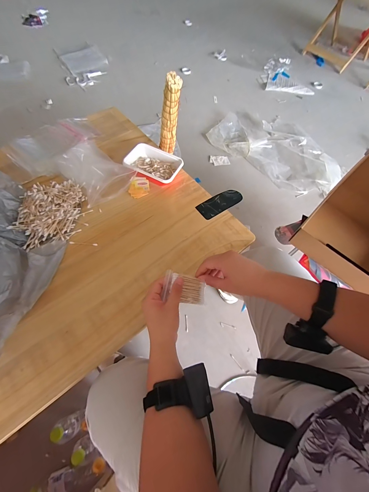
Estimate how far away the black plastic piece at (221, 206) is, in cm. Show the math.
Edge pixels: (200, 214), (239, 192)
Real size ≈ 14.1 cm
Size in the image = √((239 - 200)² + (214 - 192)²) = 45 px
Focal length ≈ 220 px
Distance = focal length × real size / size in the image = 220 × 14.1 / 45 = 68.9 cm
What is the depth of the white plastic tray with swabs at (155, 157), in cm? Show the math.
Edge pixels: (130, 152), (178, 173)
Real size ≈ 16.9 cm
Size in the image = √((178 - 130)² + (173 - 152)²) = 52 px
Distance = focal length × real size / size in the image = 220 × 16.9 / 52 = 71.5 cm
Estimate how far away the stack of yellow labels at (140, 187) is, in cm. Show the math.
Edge pixels: (137, 176), (137, 199)
Real size ≈ 6.8 cm
Size in the image = 199 - 176 = 23 px
Distance = focal length × real size / size in the image = 220 × 6.8 / 23 = 65.0 cm
